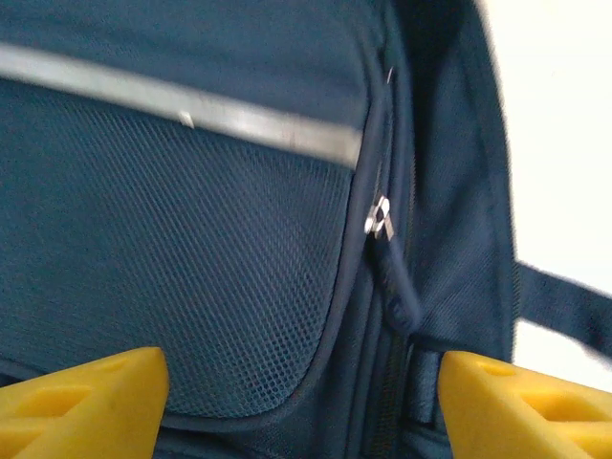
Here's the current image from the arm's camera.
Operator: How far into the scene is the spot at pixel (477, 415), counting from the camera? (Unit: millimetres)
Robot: 75 mm.
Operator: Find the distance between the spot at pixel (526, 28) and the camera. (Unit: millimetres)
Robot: 173 mm.
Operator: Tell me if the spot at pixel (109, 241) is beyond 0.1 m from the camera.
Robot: Yes.
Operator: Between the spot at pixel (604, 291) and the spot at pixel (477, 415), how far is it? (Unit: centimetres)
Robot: 12.7 cm.
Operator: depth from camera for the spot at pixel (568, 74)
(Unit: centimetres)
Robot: 16.9 cm.
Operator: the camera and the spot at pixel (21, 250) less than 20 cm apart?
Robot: Yes.
